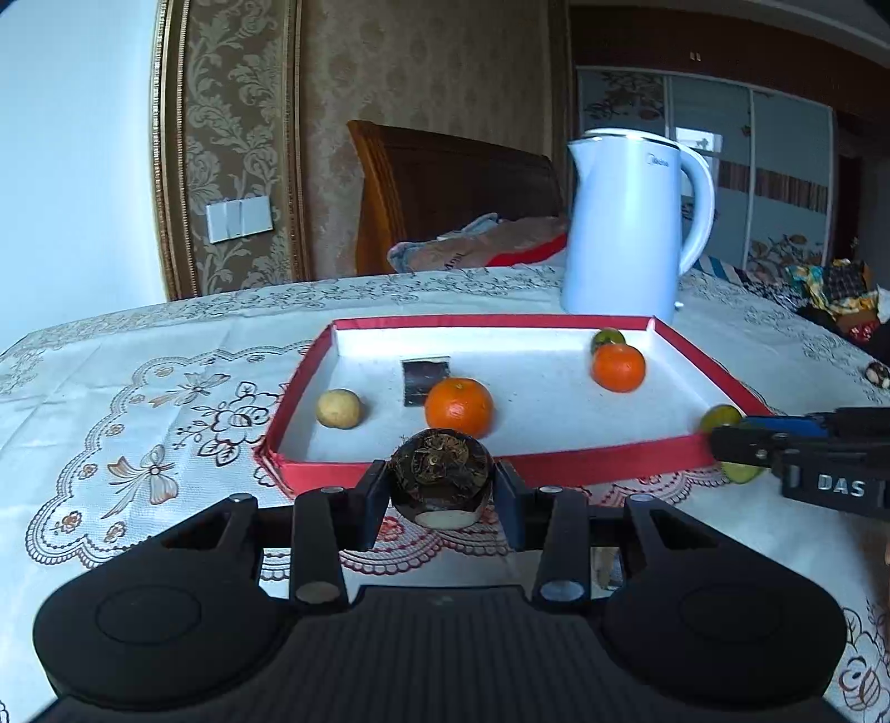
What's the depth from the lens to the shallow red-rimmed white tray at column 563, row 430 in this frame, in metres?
about 0.268 metres

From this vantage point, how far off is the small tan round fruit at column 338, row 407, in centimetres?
about 25.7 centimetres

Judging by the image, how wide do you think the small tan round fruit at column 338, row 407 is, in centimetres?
about 2.9 centimetres

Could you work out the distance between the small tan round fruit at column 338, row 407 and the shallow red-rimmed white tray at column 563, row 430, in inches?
about 5.8 inches

